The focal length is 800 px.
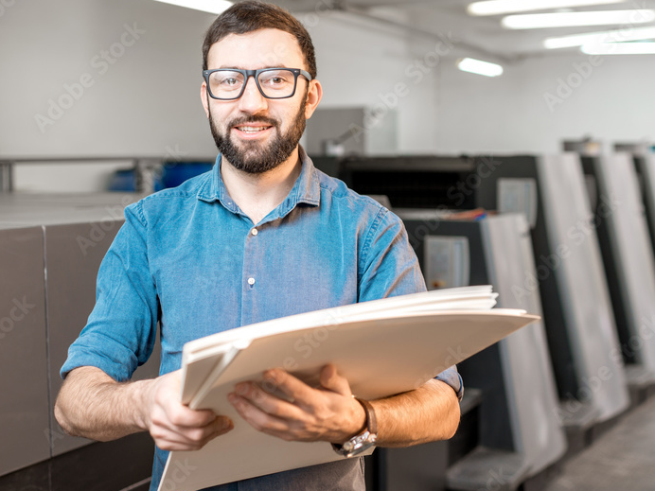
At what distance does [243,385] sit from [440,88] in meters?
11.7

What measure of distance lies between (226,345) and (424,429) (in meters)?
0.37

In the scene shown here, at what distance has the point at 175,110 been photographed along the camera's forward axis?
740 centimetres

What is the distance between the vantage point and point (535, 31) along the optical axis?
10720 mm

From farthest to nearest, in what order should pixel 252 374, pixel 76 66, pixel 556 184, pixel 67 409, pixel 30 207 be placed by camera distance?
pixel 76 66, pixel 556 184, pixel 30 207, pixel 67 409, pixel 252 374

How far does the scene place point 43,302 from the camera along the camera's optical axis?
4.63ft

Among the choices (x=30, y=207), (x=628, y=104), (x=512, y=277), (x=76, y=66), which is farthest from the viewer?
(x=628, y=104)

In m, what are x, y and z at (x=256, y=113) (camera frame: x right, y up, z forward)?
(-0.09, 0.16, 0.98)

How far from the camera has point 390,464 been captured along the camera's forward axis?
2.22m

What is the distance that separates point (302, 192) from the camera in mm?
1039

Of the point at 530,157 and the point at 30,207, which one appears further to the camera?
the point at 530,157

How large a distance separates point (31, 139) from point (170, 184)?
1.25 meters

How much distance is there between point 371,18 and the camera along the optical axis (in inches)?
352

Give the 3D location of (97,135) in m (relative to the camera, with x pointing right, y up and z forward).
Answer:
(-1.89, 0.90, 6.55)

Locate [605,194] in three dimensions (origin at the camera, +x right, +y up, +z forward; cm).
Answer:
(146, 27, 417)

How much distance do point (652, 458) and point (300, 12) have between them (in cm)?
590

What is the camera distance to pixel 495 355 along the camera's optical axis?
2742 millimetres

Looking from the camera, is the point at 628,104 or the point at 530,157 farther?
the point at 628,104

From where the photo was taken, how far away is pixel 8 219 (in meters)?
1.54

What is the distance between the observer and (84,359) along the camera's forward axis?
3.20 feet

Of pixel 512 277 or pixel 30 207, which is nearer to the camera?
pixel 30 207

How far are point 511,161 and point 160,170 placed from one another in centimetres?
272

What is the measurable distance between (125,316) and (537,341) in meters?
2.20
